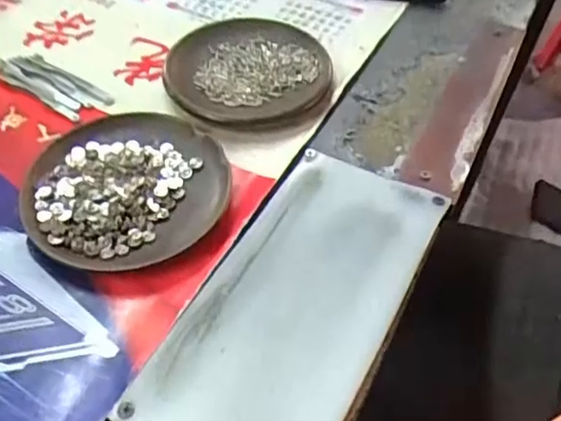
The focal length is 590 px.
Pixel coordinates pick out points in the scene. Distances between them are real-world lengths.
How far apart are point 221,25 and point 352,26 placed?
0.107 m

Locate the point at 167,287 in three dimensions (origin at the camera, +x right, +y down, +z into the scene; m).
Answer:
(-0.060, 0.041, 0.315)

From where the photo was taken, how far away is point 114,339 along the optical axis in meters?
0.294

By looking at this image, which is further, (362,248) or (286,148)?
(286,148)

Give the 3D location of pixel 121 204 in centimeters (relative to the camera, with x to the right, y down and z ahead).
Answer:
(-8.9, -0.4, 32.9)

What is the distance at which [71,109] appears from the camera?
1.323 feet

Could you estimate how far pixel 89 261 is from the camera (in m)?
0.311

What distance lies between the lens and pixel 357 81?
1.381 feet

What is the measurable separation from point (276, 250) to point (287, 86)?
146 millimetres

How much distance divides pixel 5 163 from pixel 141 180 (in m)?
0.099

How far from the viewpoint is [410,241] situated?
334 mm

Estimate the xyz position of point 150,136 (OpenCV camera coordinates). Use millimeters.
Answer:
(-82, -47, 371)

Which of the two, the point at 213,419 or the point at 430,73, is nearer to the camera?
the point at 213,419

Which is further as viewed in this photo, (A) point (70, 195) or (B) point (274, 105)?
(B) point (274, 105)

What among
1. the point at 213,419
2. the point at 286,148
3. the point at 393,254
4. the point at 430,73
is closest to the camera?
the point at 213,419

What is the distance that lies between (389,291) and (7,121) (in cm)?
27.6

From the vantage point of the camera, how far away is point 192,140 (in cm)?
37.1

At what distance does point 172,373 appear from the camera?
0.907 ft

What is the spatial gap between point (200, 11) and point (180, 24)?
2.1cm

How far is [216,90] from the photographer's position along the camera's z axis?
410mm

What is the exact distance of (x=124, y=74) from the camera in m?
0.436

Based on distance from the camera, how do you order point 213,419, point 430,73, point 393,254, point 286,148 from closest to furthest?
point 213,419
point 393,254
point 286,148
point 430,73

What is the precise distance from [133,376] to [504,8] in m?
0.422
